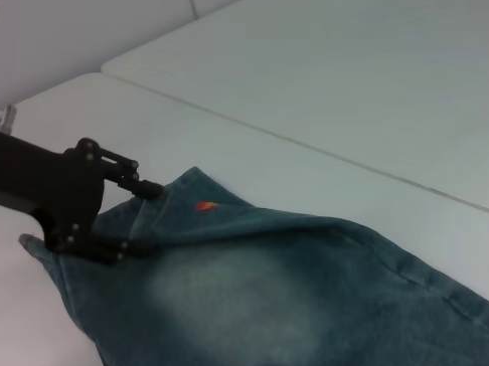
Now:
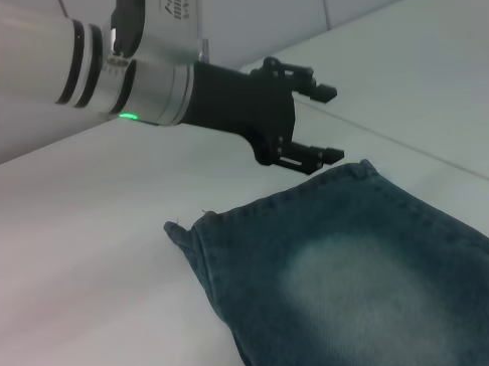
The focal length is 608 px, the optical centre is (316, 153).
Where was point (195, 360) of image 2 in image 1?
out of view
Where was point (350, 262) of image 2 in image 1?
[217, 257]
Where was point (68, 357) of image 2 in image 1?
out of view
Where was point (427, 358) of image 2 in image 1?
[290, 343]
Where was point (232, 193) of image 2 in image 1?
hidden
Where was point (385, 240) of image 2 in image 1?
[252, 231]
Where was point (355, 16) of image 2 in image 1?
[223, 4]
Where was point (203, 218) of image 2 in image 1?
hidden
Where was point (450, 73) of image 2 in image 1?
[315, 59]
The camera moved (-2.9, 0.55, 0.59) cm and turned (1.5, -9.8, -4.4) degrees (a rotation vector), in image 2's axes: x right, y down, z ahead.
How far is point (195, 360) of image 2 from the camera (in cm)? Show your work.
Same point in image 1: out of view, so can't triangulate
Depth by eye ≈ 43.3 cm
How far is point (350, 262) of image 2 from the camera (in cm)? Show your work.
Same point in image 1: (217, 257)
Lens distortion: small
With the camera's turn undone = (217, 257) rotated by (-1.5, 9.8, 4.4) degrees = (313, 268)
Shift in x = 313 - 350 = -37 px
Pixels from centre = 313 - 316 = -3 px
Depth = (focal length · move right - pixels from centre · move ahead) / shift = (608 · (-2.9) - (-3) · 0.59) / (-37) = (-1763.2 - (-1.77)) / (-37) = -1761.43 / (-37) = 47.6 cm
